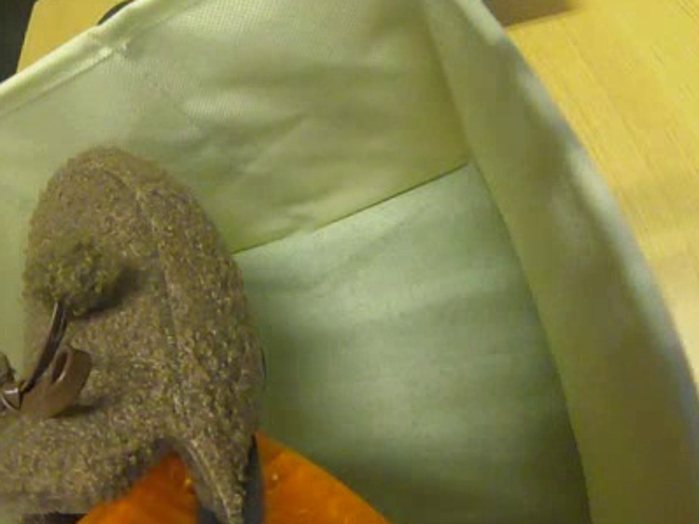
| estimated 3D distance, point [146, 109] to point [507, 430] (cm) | 20.0 |
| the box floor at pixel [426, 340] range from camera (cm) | 24.7 |
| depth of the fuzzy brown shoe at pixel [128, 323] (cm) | 12.9 |
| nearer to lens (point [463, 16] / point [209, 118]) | point [463, 16] |
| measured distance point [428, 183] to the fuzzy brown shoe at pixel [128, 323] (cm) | 16.9 |
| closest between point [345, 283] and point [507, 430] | point [507, 430] |
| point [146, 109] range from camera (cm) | 18.2 |
